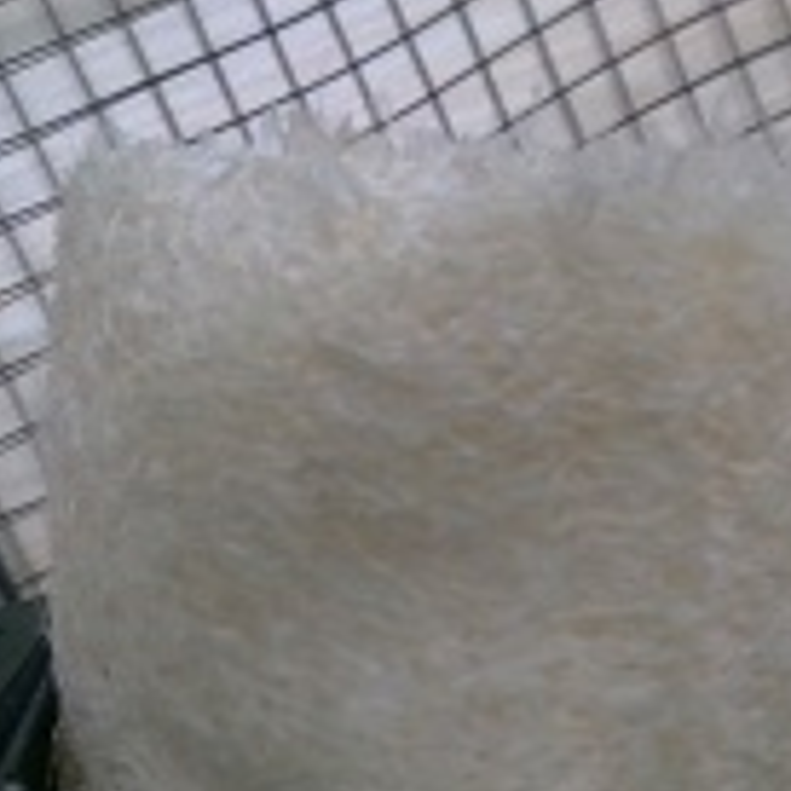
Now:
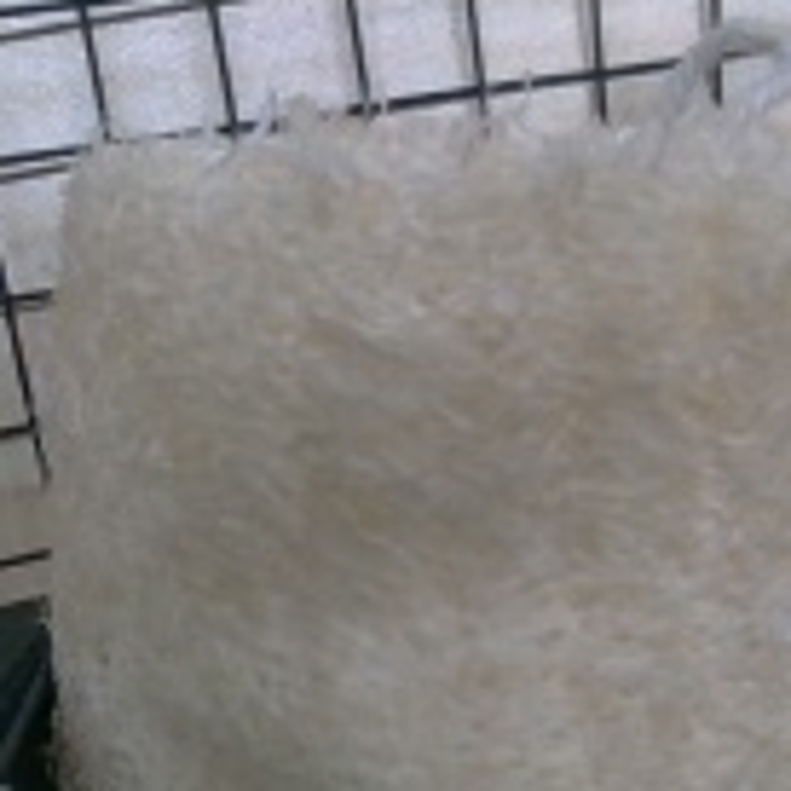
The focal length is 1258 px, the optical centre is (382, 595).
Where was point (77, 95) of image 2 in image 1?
out of view
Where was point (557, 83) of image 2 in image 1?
[191, 67]
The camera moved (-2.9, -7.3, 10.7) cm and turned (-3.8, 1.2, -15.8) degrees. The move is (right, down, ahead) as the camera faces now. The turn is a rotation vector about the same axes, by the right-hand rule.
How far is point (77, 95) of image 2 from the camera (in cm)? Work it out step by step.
Same point in image 1: out of view, so can't triangulate
Depth: about 12.2 cm
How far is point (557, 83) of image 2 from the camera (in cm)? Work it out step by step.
Same point in image 1: (191, 67)
Lens distortion: small
Corrected for the turn = (191, 67) rotated by (3.8, -1.2, 15.8) degrees = (326, -72)
Shift in x = 326 - 557 = -231 px
Pixels from centre = 326 - 382 = -56 px
Depth = (focal length * move right - pixels from centre * move ahead) / shift = (1258 * (-2.9) - (-56) * 10.7) / (-231) = (-3648.2 - (-599.2)) / (-231) = -3049 / (-231) = 13.2 cm
